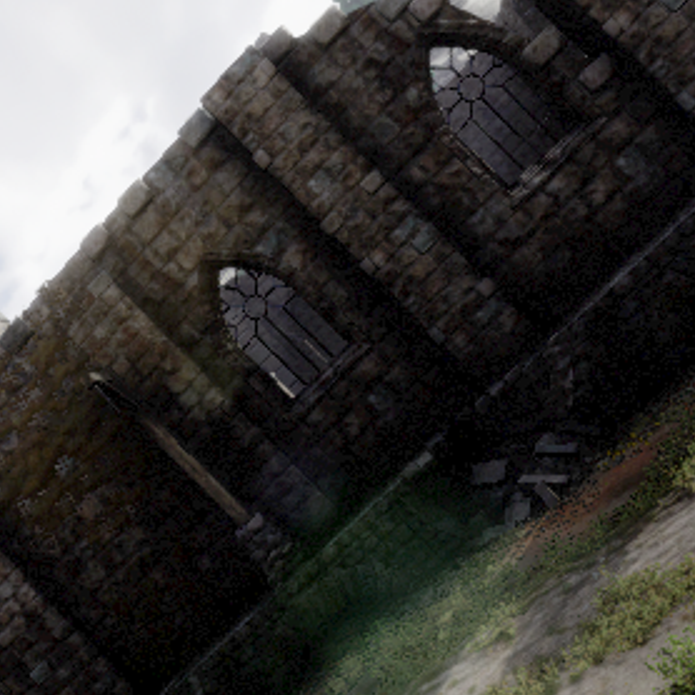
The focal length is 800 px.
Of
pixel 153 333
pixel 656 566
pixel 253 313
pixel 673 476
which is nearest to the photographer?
pixel 656 566

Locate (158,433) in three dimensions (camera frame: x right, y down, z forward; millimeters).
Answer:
(-3229, 1482, 13159)

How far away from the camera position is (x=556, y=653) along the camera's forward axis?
7693mm

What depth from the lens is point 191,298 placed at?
1467 centimetres

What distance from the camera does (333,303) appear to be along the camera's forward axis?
14.6 metres

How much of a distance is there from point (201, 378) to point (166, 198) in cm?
336

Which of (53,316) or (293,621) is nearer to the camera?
(293,621)

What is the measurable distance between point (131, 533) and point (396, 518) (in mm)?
5423

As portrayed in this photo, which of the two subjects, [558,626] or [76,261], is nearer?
[558,626]

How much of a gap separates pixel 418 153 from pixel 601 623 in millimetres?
9193

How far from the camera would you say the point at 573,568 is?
8.93 m

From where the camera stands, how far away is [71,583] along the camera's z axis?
14778mm

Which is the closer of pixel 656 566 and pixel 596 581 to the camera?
pixel 656 566

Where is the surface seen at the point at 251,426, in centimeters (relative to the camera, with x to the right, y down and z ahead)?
(-180, 147, 1436)

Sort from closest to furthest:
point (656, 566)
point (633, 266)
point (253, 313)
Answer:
point (656, 566)
point (633, 266)
point (253, 313)

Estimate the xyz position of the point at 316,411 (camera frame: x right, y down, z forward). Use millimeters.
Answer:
(-635, 1212, 14649)

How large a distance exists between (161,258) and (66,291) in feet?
6.37

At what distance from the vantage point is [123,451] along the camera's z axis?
48.3 ft

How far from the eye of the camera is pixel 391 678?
958 centimetres

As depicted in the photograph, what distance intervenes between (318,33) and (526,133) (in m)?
20.7

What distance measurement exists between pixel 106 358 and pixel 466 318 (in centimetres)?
649

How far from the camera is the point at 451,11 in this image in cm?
1453

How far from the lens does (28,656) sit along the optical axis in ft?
47.4
